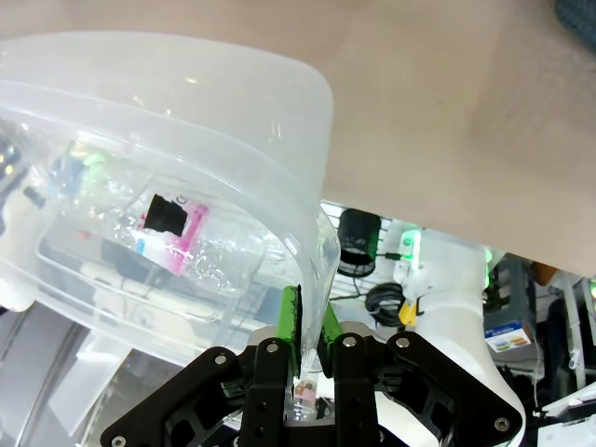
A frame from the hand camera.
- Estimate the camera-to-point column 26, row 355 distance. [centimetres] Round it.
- 221 cm
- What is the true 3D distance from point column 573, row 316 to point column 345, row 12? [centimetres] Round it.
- 179 cm
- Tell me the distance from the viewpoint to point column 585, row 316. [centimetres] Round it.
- 137 cm
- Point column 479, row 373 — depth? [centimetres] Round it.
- 39 cm
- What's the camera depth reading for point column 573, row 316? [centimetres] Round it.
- 126 cm
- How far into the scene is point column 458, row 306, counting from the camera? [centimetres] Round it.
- 45 cm
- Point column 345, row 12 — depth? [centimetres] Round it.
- 24 cm
